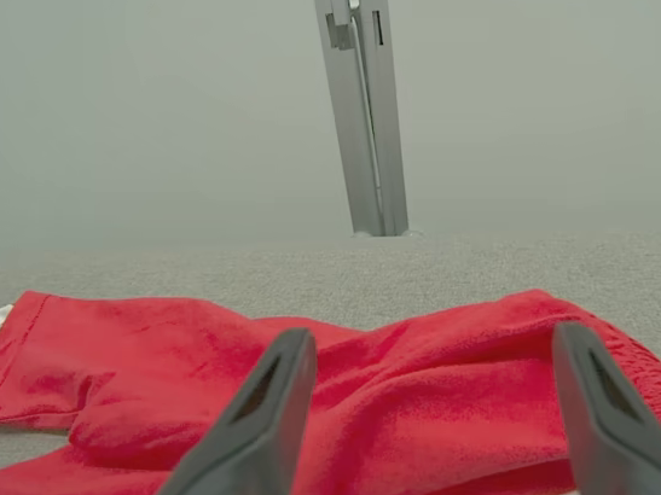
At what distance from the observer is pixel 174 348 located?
0.31m

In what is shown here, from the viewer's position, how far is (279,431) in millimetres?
86

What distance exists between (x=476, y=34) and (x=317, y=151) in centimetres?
23.4

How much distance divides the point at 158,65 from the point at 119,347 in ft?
1.68

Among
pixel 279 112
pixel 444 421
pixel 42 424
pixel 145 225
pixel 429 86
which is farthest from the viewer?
pixel 145 225

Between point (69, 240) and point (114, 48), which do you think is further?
point (69, 240)

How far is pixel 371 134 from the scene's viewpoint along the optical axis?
2.416ft

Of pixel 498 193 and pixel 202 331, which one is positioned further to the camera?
pixel 498 193

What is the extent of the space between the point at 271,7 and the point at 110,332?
0.47 metres

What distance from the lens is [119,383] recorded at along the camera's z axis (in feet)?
0.87

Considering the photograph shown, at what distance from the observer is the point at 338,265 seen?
0.42 m

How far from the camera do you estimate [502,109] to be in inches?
26.85

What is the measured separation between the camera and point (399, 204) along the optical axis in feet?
2.51

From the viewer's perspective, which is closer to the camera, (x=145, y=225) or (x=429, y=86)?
(x=429, y=86)

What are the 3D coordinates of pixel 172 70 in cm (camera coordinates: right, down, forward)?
(-18.5, -20.9, 75.8)

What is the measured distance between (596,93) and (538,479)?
1.905 ft

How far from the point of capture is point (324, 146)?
0.76 metres

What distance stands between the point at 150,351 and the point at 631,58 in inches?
22.83

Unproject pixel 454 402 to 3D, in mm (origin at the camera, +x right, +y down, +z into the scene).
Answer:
(42, 52, 194)

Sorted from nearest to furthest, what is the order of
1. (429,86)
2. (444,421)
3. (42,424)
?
1. (444,421)
2. (42,424)
3. (429,86)

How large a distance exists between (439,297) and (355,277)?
0.222 feet

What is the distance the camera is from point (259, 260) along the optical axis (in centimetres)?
44.5

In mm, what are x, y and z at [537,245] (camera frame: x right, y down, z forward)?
(146, -2, 408)
